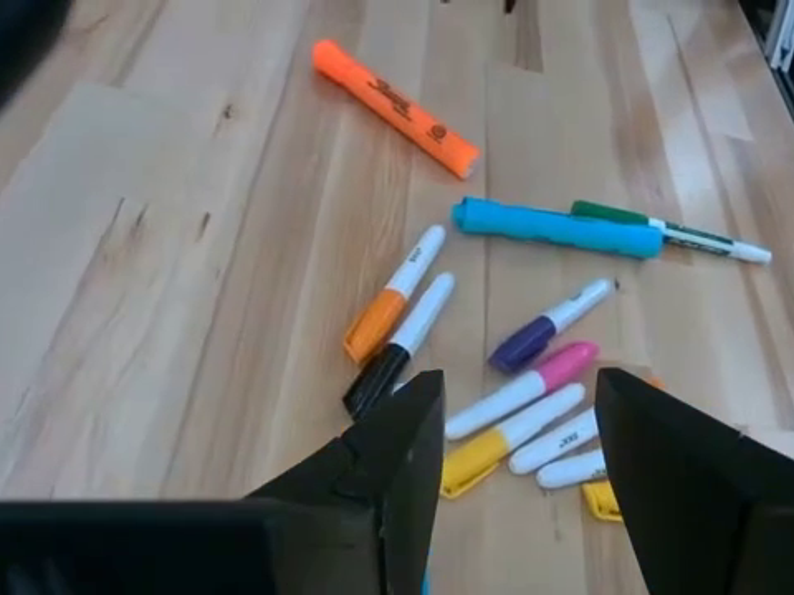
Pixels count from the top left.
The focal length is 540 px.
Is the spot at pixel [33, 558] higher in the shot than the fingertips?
no
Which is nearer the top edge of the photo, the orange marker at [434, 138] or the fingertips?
the orange marker at [434, 138]
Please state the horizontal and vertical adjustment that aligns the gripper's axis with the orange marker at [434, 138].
3.5 cm to the left and 4.0 cm up
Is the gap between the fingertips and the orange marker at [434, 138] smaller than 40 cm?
yes
